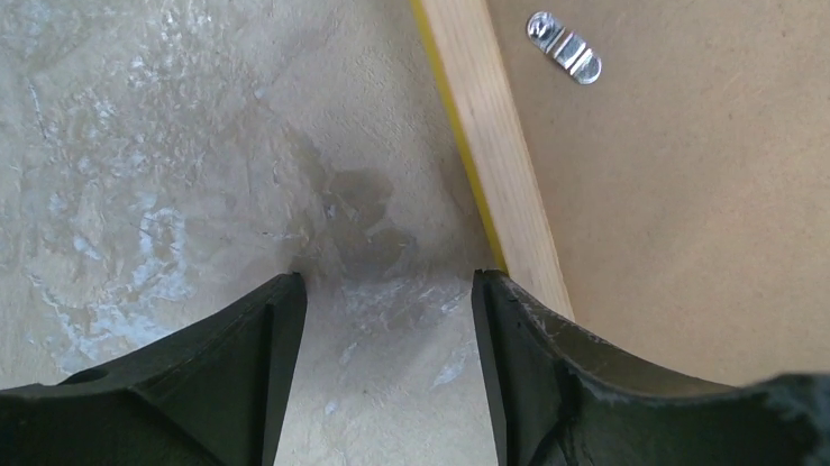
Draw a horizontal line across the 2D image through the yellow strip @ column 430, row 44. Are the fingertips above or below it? below
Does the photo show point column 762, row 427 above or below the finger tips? below
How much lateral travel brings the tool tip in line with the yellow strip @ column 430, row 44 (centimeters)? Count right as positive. 1.2
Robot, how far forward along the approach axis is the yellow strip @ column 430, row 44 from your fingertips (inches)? 1.4
